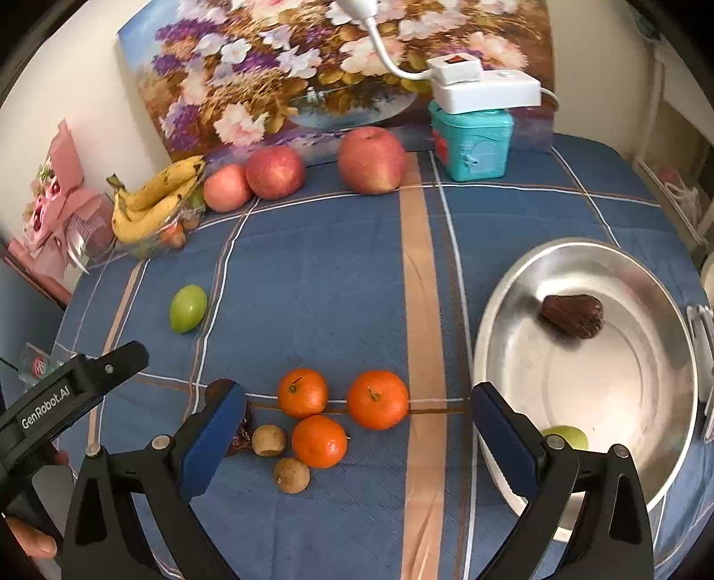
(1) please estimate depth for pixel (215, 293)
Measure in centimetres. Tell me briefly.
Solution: 26.1 cm, roughly.
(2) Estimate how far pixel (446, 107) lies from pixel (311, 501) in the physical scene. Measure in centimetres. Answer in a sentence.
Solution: I get 34.4 cm.
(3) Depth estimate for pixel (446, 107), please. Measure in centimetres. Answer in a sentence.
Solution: The depth is 19.8 cm.
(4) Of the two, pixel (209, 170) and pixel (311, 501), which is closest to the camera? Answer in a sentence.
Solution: That's pixel (311, 501).
